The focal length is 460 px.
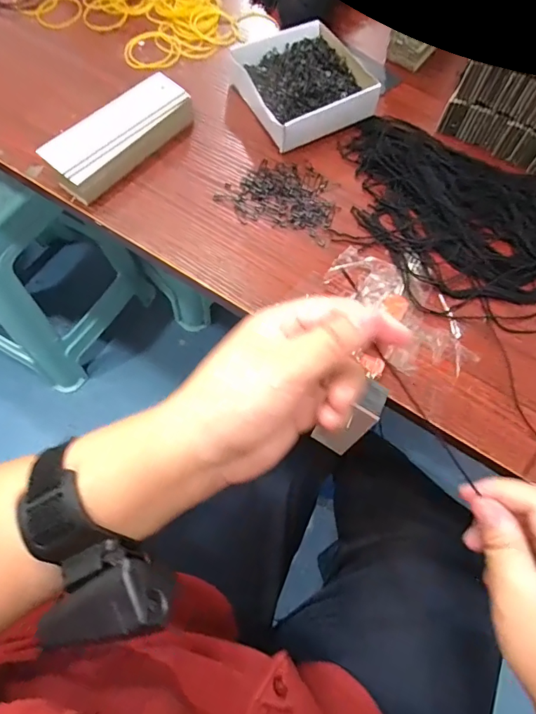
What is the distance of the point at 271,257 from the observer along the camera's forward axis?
354mm

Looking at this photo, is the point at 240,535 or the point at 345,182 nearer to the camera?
the point at 345,182

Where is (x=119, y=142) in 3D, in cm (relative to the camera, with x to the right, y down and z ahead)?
(-11.7, -16.9, 36.2)

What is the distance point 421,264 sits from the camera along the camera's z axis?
34.7 cm

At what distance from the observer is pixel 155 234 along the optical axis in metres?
0.359

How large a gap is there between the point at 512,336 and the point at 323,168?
0.203 metres

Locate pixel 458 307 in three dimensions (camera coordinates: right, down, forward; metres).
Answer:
(0.139, -0.036, 0.337)

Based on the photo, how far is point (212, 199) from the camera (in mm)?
370

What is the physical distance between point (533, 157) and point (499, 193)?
59 mm

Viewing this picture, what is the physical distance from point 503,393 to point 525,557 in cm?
11.6

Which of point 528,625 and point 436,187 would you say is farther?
point 436,187

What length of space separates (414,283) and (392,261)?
2.4 centimetres

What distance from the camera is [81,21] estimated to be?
0.457 m

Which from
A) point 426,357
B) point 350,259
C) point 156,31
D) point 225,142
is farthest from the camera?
point 156,31

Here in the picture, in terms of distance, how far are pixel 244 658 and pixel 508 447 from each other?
239mm

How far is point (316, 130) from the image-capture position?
15.29 inches

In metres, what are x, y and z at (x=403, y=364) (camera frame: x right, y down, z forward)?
(0.093, 0.005, 0.317)

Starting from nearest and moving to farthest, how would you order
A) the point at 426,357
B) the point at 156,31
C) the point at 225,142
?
the point at 426,357, the point at 225,142, the point at 156,31

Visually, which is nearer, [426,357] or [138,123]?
[426,357]

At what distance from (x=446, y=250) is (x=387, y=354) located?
101 millimetres

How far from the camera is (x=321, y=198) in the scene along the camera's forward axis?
377mm

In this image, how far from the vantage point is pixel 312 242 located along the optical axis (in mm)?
358

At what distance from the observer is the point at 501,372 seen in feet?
1.036
